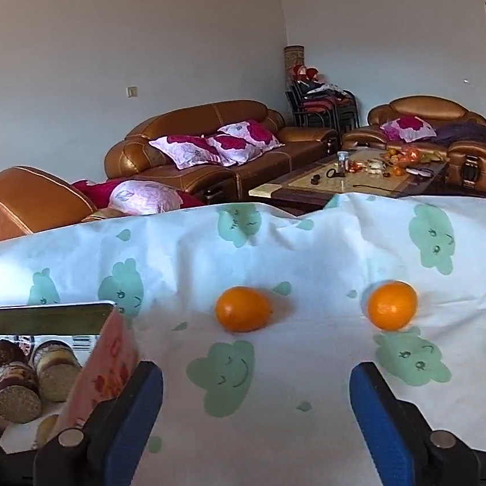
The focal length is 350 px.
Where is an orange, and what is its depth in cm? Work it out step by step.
Position in the image: (242, 309)
Endpoints: (215, 309), (271, 309)
Apparent span = 271 - 215 = 56 px
Real span ≈ 4.1 cm
Depth = focal length · real span / apparent span = 350 · 4.1 / 56 = 25.6 cm
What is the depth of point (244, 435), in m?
0.182
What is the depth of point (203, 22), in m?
2.835
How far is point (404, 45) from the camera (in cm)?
318.9
